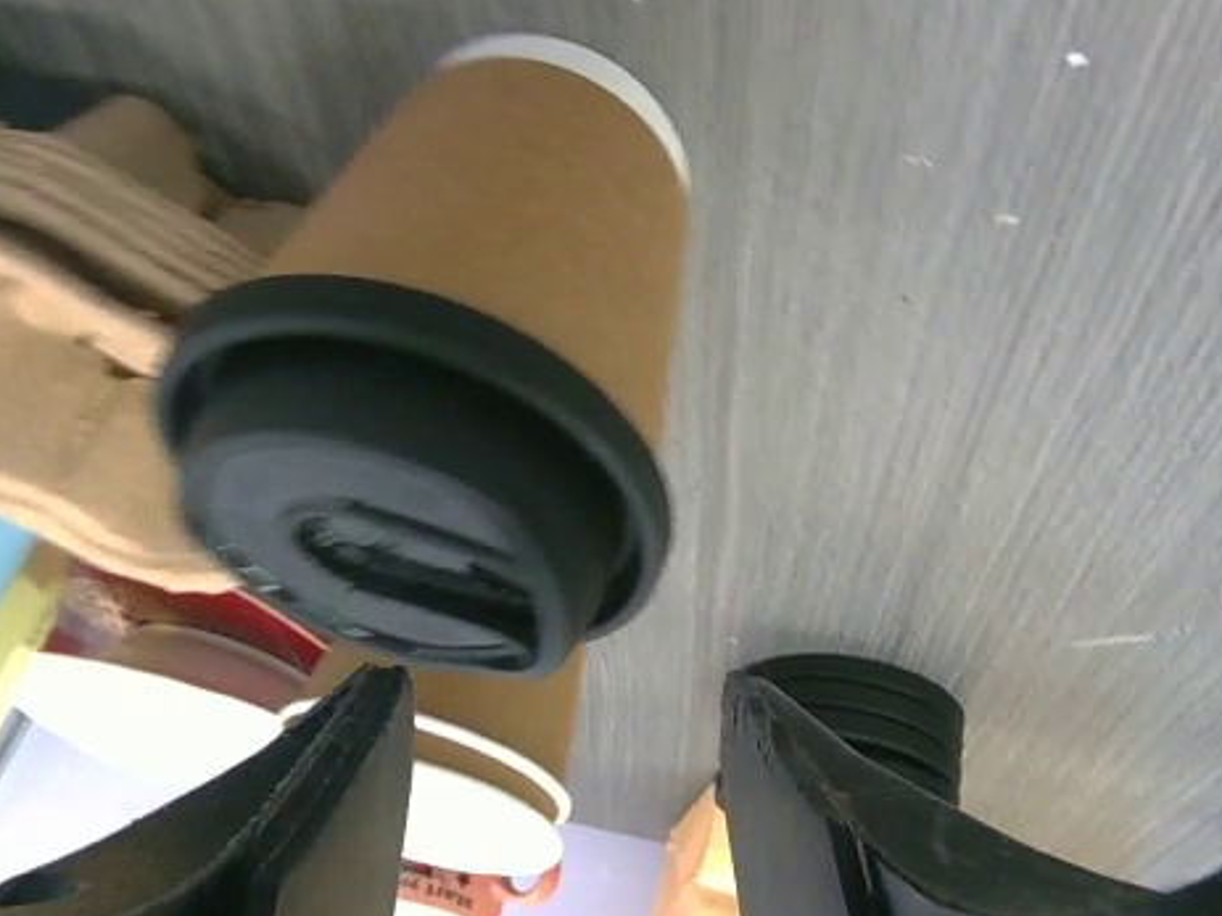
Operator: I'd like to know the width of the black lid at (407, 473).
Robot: 8.3 centimeters
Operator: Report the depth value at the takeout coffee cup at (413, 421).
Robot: 14.2 centimeters
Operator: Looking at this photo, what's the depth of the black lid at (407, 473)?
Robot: 14.3 centimeters
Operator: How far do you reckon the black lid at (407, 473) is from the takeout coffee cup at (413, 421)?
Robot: 0.7 centimeters
